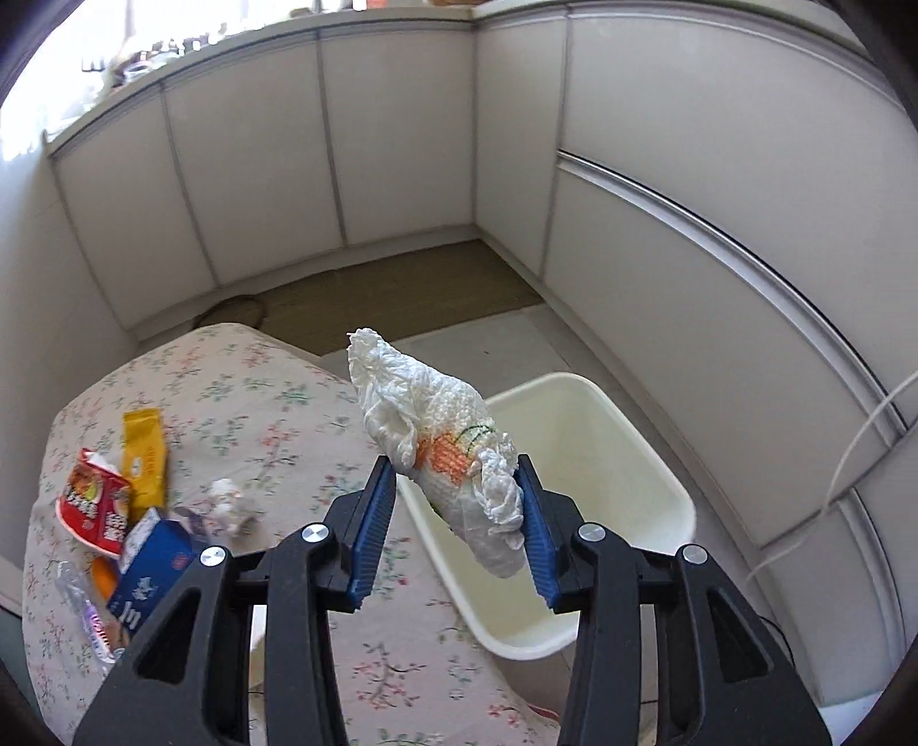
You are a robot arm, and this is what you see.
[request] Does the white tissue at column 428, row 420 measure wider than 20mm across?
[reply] Yes
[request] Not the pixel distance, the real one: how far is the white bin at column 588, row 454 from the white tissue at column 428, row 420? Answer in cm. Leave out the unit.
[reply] 32.6
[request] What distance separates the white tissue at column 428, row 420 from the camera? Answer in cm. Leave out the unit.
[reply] 11.3
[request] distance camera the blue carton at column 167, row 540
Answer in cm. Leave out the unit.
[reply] 17.3
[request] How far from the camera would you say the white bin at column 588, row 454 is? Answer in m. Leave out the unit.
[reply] 0.383
